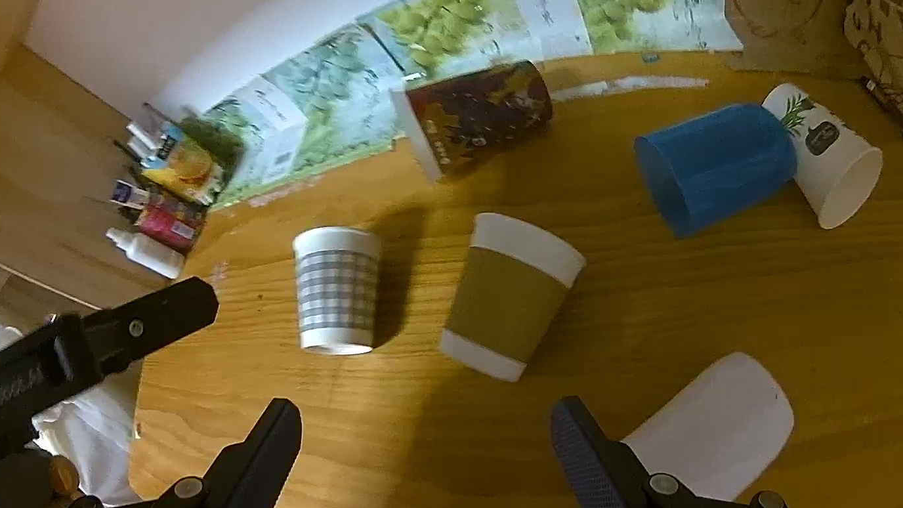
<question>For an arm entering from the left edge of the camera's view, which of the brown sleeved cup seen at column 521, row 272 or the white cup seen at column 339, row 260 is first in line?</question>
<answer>the white cup</answer>
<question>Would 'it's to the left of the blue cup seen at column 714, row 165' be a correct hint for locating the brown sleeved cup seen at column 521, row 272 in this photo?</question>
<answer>yes</answer>
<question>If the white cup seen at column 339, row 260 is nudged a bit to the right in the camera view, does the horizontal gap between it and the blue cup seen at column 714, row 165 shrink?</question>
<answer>yes</answer>
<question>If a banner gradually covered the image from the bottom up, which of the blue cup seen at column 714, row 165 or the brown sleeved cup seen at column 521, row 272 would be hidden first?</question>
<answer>the brown sleeved cup</answer>
